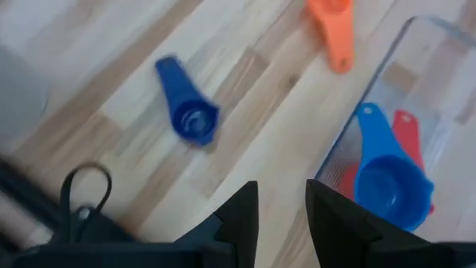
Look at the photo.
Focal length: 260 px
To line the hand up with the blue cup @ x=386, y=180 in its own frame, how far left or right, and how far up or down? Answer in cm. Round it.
The sideways and vertical offset from the gripper's axis to the blue cup @ x=386, y=180 is 14 cm right and 9 cm down.
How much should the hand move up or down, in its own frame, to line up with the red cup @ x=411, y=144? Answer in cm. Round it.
The gripper's vertical error to the red cup @ x=411, y=144, expressed in its own frame, is 4 cm down.
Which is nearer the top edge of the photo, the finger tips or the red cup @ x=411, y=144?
The red cup @ x=411, y=144 is closer to the top edge than the finger tips.
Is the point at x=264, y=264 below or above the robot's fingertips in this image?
The point at x=264, y=264 appears below the robot's fingertips in the image.
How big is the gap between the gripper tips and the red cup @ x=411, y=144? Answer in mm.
About 237 mm.
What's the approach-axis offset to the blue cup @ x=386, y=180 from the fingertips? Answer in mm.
That'd be 179 mm.
